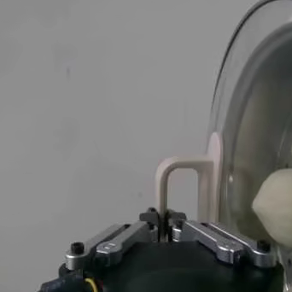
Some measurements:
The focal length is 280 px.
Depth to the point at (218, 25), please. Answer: around 51.5 cm
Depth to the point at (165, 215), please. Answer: around 23.6 cm
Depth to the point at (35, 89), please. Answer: around 51.6 cm
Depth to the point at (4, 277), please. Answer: around 51.5 cm
